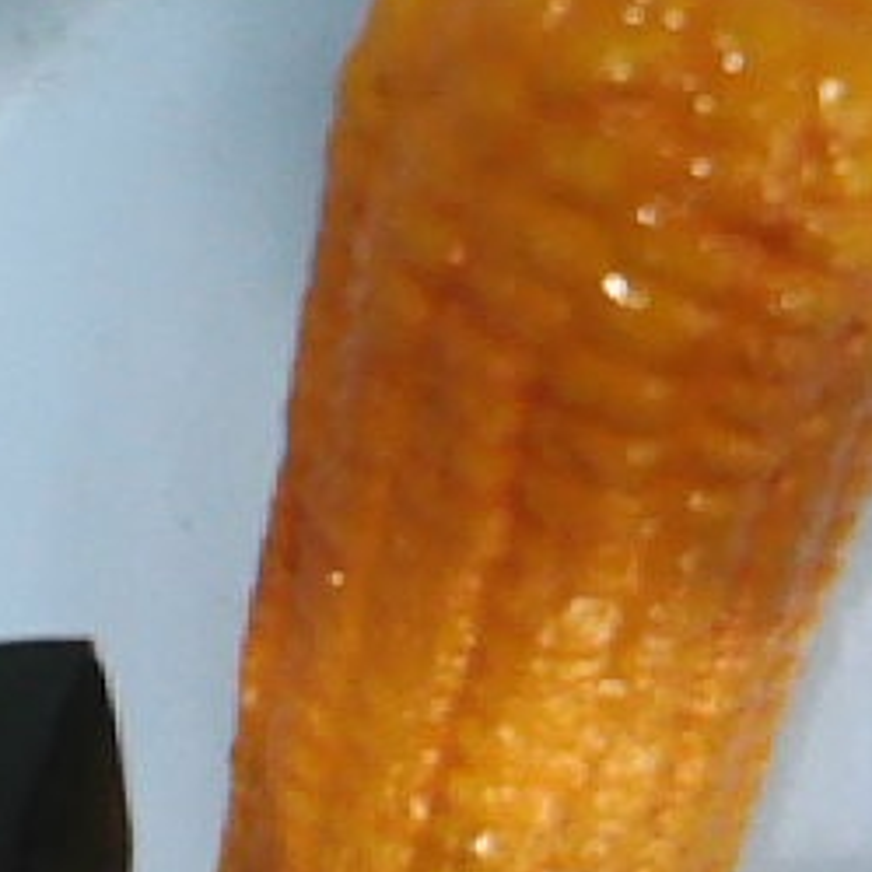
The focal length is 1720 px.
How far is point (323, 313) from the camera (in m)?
0.129
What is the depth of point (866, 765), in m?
0.161
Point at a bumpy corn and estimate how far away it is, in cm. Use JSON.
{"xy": [653, 131], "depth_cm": 10.7}
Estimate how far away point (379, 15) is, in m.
0.125
